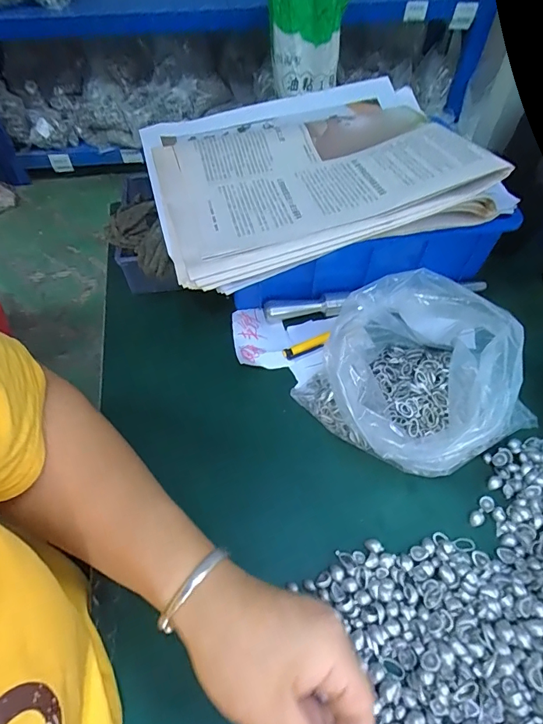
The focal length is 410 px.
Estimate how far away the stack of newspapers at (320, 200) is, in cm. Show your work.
Endpoints: (164, 241), (509, 162)
Real size ≈ 34.9 cm
Size in the image = √((509 − 164)² + (241 − 162)²) = 354 px
Distance from the camera = focal length × real size / size in the image = 410 × 34.9 / 354 = 40.4 cm
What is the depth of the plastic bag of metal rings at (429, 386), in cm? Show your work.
Endpoints: (341, 307), (536, 425)
Real size ≈ 18.3 cm
Size in the image = √((536 − 341)² + (425 − 307)²) = 228 px
Distance from the camera = focal length × real size / size in the image = 410 × 18.3 / 228 = 32.9 cm
